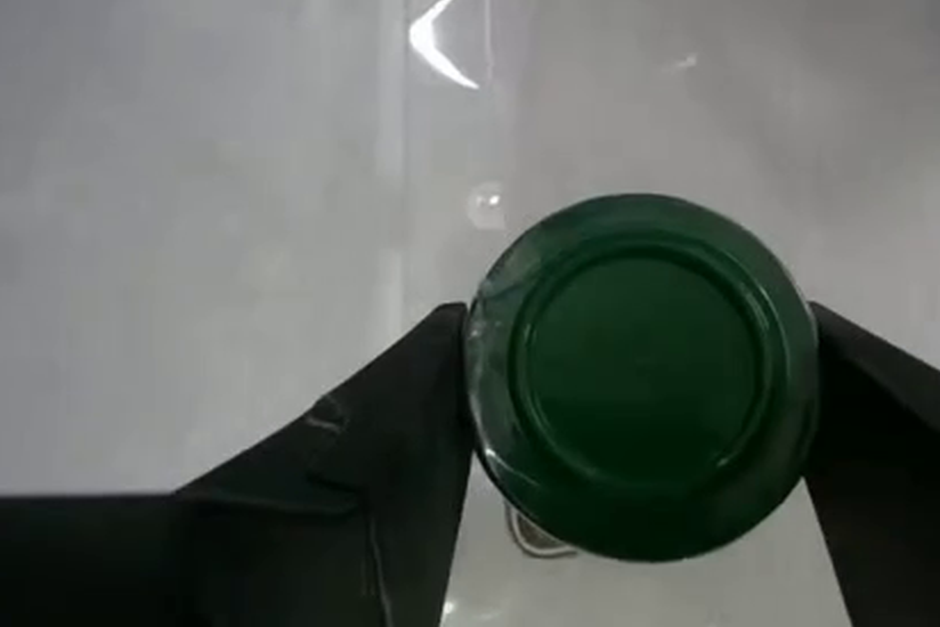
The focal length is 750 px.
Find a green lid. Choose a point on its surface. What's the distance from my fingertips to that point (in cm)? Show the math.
Where the fingertips would meet: pixel (647, 346), depth: about 10.9 cm
Green lid: pixel (642, 377), depth: about 8.2 cm
Forward = object depth - fingertip depth = 8.2 - 10.9 = -2.7 cm
Right of the fingertips: about -0.3 cm
Down from the fingertips: about -0.1 cm
Straight-line distance = sqrt(forward^2 + right^2 + down^2) = sqrt((-2.7)^2 + (-0.3)^2 + (-0.1)^2) = 2.7 cm
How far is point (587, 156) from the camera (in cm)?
28.2
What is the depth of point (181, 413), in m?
0.246
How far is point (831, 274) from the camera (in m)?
0.267
